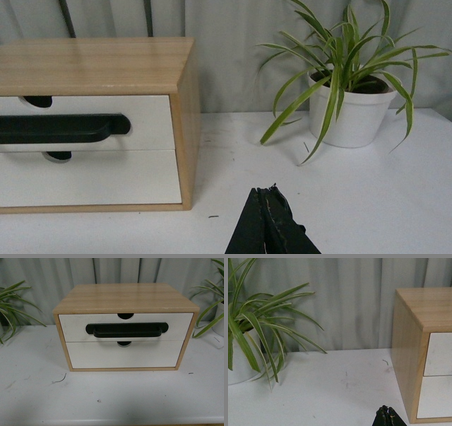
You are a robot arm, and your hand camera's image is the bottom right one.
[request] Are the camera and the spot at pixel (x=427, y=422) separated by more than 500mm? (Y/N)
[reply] N
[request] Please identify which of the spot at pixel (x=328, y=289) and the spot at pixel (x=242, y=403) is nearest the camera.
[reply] the spot at pixel (x=242, y=403)
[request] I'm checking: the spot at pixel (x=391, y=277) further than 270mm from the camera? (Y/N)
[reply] Y
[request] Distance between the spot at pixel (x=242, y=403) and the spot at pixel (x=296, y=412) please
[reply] 134mm
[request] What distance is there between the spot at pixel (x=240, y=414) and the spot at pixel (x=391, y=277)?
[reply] 479mm
